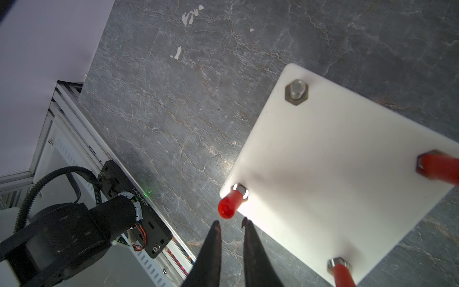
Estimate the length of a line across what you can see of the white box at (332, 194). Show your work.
Real size ≈ 10.6 cm
Edges: (299, 259), (380, 105)
Size in pixels = √((380 - 299)² + (259 - 105)²) = 174 px
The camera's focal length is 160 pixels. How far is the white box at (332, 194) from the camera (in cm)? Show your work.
Distance from the camera = focal length × real size / size in pixels = 160 × 10.6 / 174 = 9.7 cm
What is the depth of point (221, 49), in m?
0.229
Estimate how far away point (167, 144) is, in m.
0.281
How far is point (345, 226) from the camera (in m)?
0.102
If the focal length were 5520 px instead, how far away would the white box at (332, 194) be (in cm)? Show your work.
Distance from the camera = focal length × real size / size in pixels = 5520 × 10.6 / 174 = 336.3 cm
